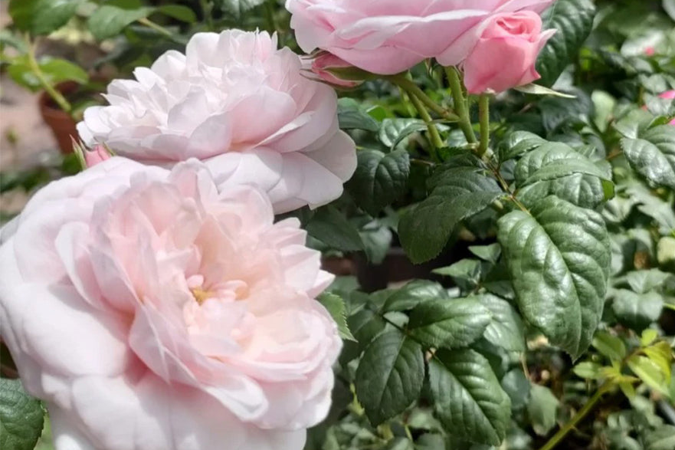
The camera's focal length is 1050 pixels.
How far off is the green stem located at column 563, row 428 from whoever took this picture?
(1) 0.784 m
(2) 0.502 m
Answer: 2
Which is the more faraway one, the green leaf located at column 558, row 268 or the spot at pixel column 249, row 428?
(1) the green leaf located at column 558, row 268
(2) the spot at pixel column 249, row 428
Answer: 1
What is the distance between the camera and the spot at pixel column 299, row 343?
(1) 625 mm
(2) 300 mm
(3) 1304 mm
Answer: 2
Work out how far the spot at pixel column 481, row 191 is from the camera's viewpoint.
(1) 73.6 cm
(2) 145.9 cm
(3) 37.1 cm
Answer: 3
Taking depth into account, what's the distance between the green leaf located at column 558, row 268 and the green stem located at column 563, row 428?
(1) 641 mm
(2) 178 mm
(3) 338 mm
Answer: 2
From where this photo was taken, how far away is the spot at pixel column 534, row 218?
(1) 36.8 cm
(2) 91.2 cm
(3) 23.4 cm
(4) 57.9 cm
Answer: 1
